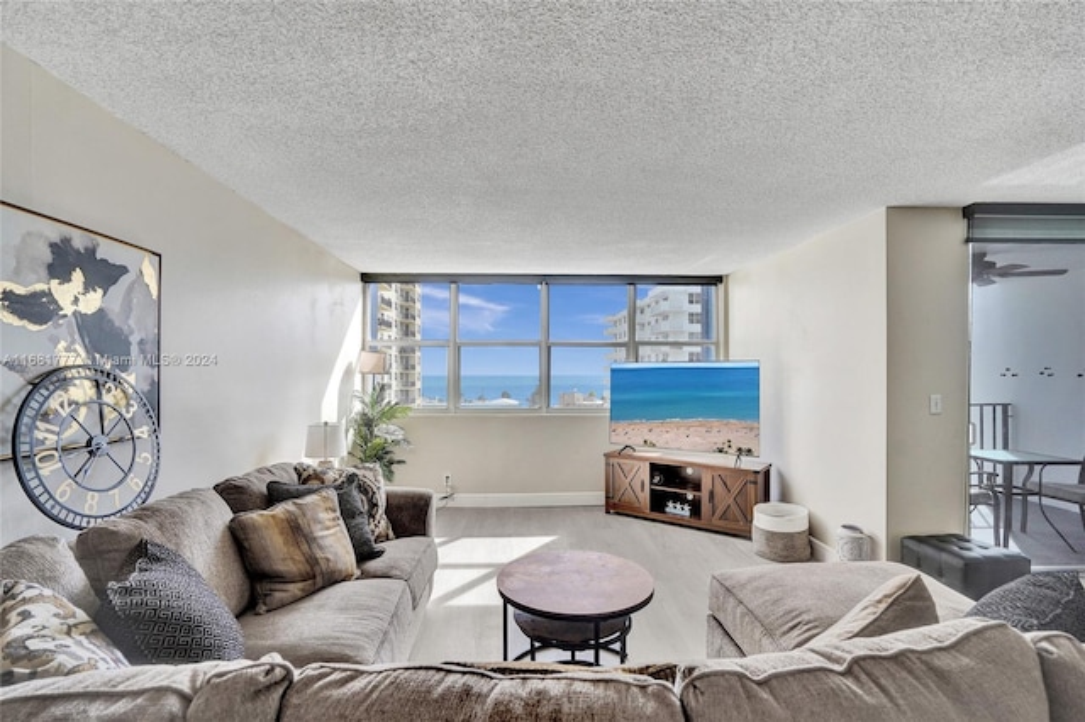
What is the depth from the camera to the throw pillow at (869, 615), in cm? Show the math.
Opposite edges: (805, 646), (939, 619)
Physical size parallel to the image plane ≈ 32.8 cm
Apparent size = √((939 − 805)² + (646 − 619)²) = 137 px
Focal length ≈ 500 px
Depth = focal length × physical size ÷ apparent size = 500 × 32.8 ÷ 137 = 119.7 cm
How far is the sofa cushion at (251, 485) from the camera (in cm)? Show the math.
Opposite edges: (223, 500), (297, 474)
Physical size parallel to the image plane ≈ 35.5 cm
Apparent size = √((297 − 223)² + (500 − 474)²) = 78 px
Depth = focal length × physical size ÷ apparent size = 500 × 35.5 ÷ 78 = 227.6 cm
